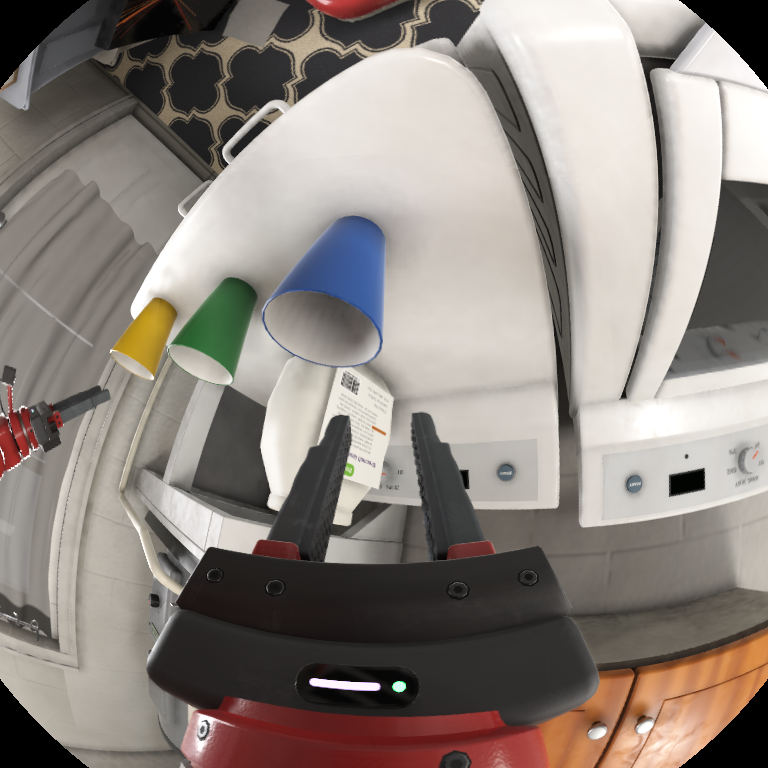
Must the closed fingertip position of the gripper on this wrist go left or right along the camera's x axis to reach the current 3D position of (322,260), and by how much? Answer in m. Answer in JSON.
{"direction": "left", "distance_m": 0.040}

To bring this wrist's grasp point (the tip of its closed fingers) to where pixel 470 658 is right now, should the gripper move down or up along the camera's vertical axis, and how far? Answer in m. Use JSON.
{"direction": "down", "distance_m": 0.020}

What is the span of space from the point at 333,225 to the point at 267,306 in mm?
99

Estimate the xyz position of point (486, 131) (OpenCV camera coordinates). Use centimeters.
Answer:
(7.2, -17.7, 14.1)

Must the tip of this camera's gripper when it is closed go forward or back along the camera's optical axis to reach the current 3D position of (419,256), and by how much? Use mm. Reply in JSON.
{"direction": "forward", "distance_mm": 93}

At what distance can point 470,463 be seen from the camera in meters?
0.481

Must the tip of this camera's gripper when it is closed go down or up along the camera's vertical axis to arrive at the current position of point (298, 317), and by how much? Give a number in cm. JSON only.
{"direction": "up", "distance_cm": 8.1}

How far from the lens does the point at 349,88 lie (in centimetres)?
12.6

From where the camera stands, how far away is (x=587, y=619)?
380mm

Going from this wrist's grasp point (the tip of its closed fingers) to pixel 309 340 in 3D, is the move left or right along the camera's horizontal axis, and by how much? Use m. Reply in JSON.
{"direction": "left", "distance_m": 0.062}

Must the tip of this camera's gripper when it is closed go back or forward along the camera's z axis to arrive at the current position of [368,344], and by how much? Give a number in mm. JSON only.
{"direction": "forward", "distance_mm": 63}

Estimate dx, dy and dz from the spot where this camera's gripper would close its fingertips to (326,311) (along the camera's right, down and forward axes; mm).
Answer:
(-50, -90, 88)

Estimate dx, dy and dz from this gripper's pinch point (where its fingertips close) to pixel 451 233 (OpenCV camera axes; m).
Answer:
(0.061, -0.158, 0.063)

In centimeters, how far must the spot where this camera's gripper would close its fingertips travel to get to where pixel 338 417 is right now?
2.5

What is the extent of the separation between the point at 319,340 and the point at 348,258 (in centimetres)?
8.2

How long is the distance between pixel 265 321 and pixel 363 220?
0.399 ft

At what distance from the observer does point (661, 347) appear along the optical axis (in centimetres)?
21.6

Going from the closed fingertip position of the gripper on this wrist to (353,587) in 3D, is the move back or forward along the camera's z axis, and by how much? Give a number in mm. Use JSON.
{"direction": "back", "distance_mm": 118}

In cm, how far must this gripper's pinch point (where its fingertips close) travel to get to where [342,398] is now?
22.5

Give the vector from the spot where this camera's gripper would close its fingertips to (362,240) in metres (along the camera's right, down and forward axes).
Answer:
(-0.015, -0.136, 0.040)
